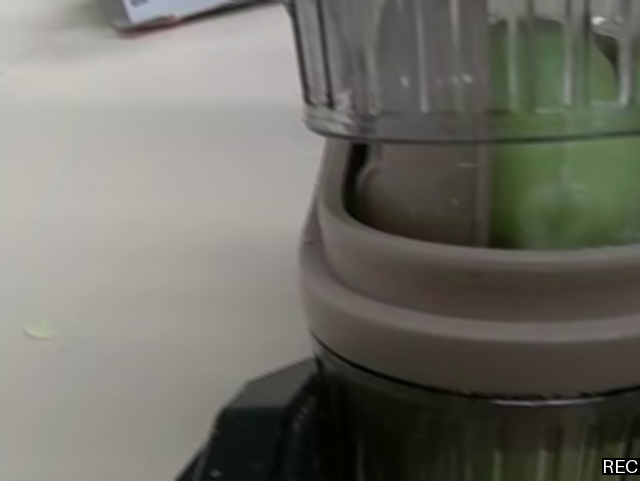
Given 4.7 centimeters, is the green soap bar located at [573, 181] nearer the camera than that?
nope
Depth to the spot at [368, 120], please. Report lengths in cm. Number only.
7.7
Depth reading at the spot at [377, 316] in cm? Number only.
7.7
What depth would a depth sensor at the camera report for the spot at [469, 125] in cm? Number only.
7.1
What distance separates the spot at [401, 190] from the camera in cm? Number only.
8.0
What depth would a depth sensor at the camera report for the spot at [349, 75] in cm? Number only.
7.8
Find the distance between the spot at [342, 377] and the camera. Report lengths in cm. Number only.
8.4
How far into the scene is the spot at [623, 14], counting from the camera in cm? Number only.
7.1
